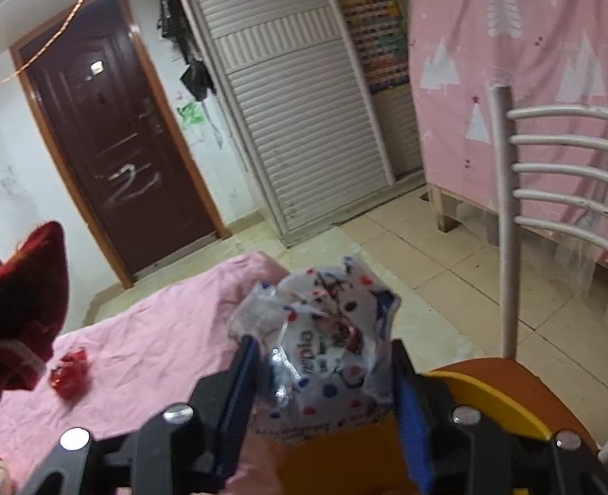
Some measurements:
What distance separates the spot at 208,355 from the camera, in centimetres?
The spot at 208,355 sits about 24.6 centimetres away.

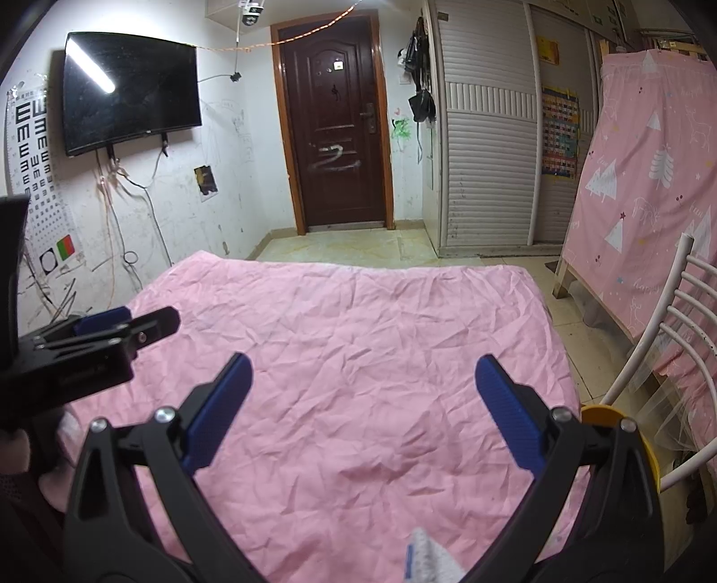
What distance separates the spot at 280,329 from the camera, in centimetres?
The spot at 280,329 sits about 26.9 centimetres away.

